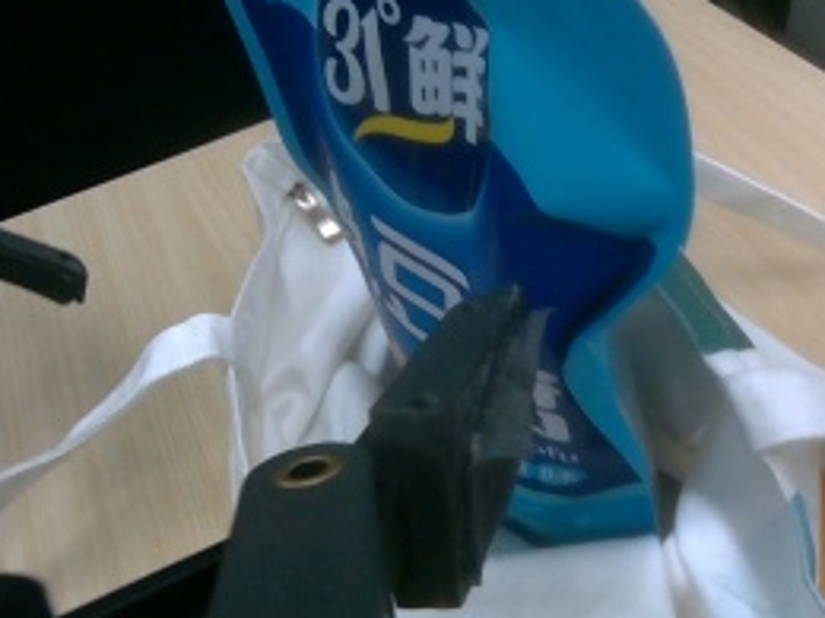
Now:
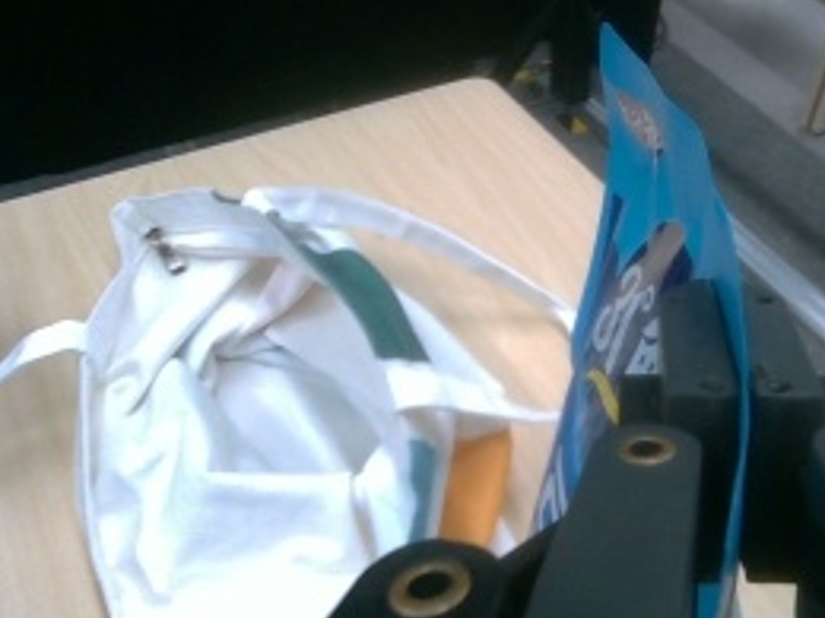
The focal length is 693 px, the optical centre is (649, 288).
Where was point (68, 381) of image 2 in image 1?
[213, 402]
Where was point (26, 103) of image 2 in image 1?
[160, 97]
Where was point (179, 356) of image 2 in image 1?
[352, 358]
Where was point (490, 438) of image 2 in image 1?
out of view
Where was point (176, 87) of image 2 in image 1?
hidden
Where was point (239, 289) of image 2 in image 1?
hidden
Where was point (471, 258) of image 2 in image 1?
[724, 189]
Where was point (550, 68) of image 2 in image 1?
hidden
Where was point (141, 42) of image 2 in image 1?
hidden
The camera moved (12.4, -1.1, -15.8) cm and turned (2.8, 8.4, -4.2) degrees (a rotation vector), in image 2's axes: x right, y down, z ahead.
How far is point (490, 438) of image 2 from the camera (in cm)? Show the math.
In image 1: out of view, so can't triangulate
Depth ~ 40.9 cm
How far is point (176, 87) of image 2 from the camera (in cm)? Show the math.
In image 1: hidden, so can't triangulate
Depth ~ 129.7 cm
